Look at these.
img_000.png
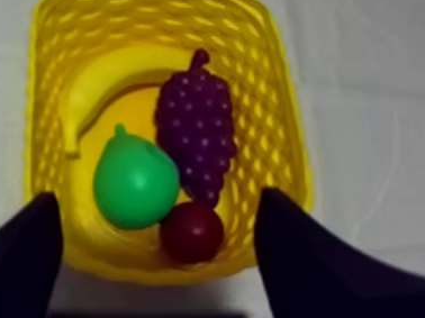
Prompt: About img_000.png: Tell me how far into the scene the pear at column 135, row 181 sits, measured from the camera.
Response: 28.9cm

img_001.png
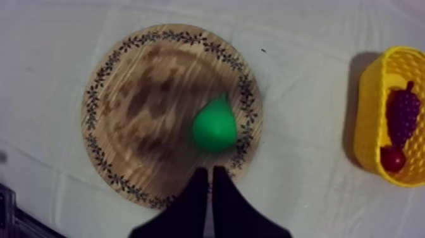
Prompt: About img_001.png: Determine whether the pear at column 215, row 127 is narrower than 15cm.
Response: Yes

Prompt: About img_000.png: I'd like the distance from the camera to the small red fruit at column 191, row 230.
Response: 30.4cm

